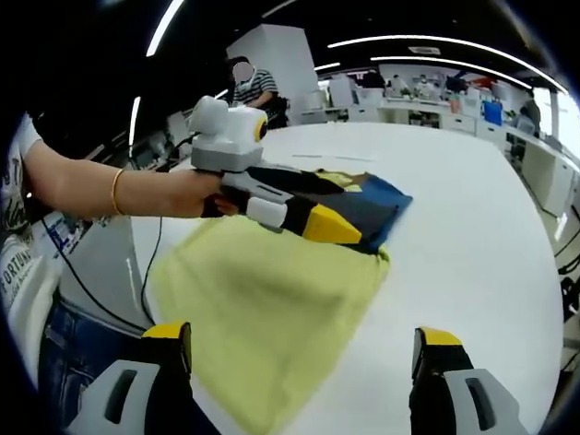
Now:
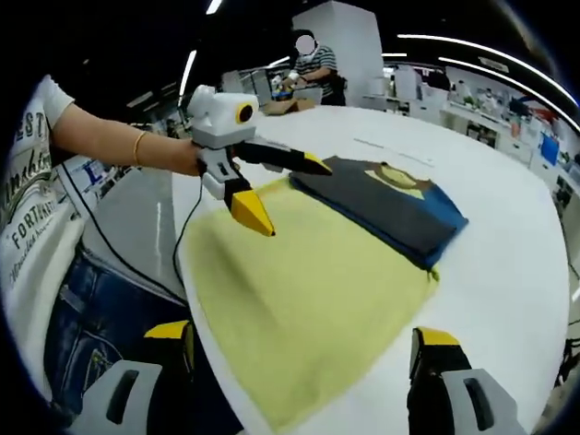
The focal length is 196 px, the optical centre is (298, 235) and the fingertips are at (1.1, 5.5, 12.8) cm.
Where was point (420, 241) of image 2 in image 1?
[362, 229]
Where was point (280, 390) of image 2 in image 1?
[254, 399]
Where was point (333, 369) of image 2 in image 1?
[299, 369]
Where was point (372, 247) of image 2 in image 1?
[315, 247]
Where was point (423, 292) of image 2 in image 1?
[375, 275]
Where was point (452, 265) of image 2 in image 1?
[401, 243]
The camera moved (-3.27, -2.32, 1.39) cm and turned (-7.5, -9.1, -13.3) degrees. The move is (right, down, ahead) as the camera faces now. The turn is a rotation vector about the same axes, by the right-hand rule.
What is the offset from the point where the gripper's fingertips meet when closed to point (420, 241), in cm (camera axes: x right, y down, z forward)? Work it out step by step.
Match in image 1: (362, 229)
Lens distortion: large, but it has little effect on this depth
Corrected for the turn = (362, 229) rotated by (7.5, 9.1, 13.3) degrees = (402, 222)
Shift in y = 222 - 241 = -19 px
Pixels from centre = 222 - 235 = -13 px
Depth = (focal length × move down - pixels from centre × move ahead) / shift = (196 × (-2.32) - (-13) × 1.39) / (-19) = (-454.72 - (-18.07)) / (-19) = -436.65 / (-19) = 23.0 cm
Right of the camera ≈ 16.7 cm
Down from the camera ≈ 0.8 cm
From the fingertips = (right, down, depth) - fingertips = (16.7, 0.8, 23.0) - (1.1, 5.5, 12.8) = (15.6, -4.7, 10.2) cm
Would closing now pinch that exact spot? no
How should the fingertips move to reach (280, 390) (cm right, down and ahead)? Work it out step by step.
Match in image 1: (254, 399)
Lens distortion: large, but it has little effect on this depth
Corrected for the turn = (254, 399) rotated by (7.5, 9.1, 13.3) degrees = (259, 346)
Shift in y = 346 - 390 = -44 px
Pixels from centre = 346 - 235 = 111 px
Depth = (focal length × move down - pixels from centre × move ahead) / shift = (196 × (-2.32) - 111 × 1.39) / (-44) = (-454.72 - 154.29) / (-44) = -609.01 / (-44) = 13.8 cm
Right of the camera ≈ -1.6 cm
Down from the camera ≈ 14.2 cm
From the fingertips = (right, down, depth) - fingertips = (-1.6, 14.2, 13.8) - (1.1, 5.5, 12.8) = (-2.7, 8.7, 1.0) cm
Would closing now pinch that exact spot? no
